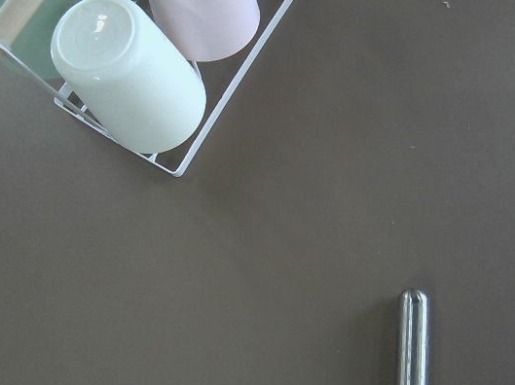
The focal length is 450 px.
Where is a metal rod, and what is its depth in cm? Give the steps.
Location: (413, 368)
Opposite edges: (398, 360), (428, 361)
Size in the image = √((428 - 398)² + (361 - 360)²) = 30 px
Real size ≈ 2.2 cm
Distance from the camera = focal length × real size / size in the image = 450 × 2.2 / 30 = 33.0 cm
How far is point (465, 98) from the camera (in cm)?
39.4
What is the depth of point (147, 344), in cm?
37.3
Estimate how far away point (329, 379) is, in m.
0.361
